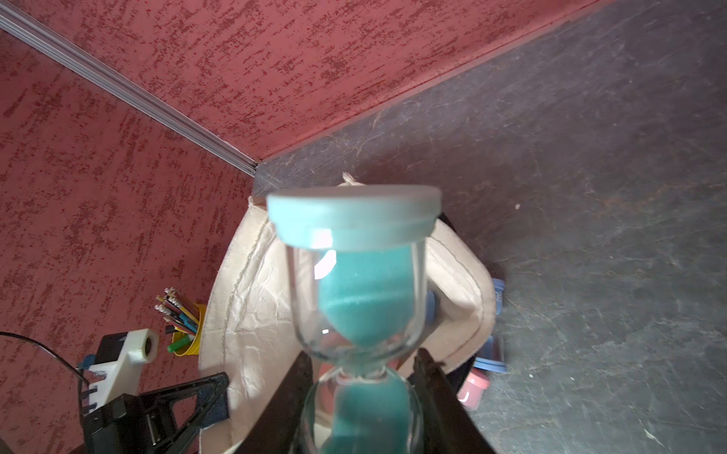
Query: Range to point [409, 96]? A rough figure will do.
Result: 549 millimeters
Query: Let me know the depth of point [168, 437]. A rough figure will do.
Result: 253 millimeters
Query: Is point [615, 314] nearer to the point the photo was taken from than point [186, 137]?
Result: yes
Query: I'd like the distance from the camera to point [90, 287]. A rough figure will do.
Result: 489 millimeters
Query: Now find how far point [168, 437] is from point [90, 287]. A rough figure will do.
Result: 412 millimeters
